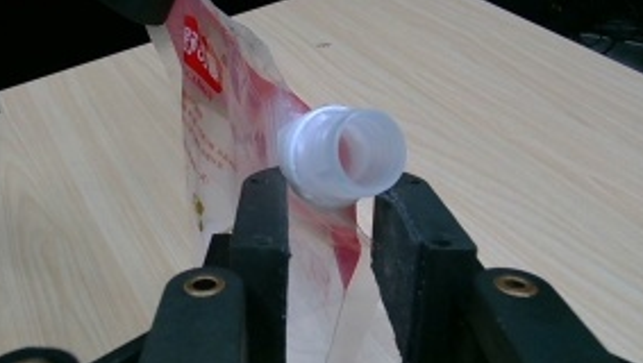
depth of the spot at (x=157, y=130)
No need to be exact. Around 16in
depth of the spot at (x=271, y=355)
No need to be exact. Around 3in
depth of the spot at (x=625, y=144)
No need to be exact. Around 16in
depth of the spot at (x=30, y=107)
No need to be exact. Around 16in
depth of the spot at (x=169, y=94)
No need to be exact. Around 17in
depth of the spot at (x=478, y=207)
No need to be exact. Around 14in
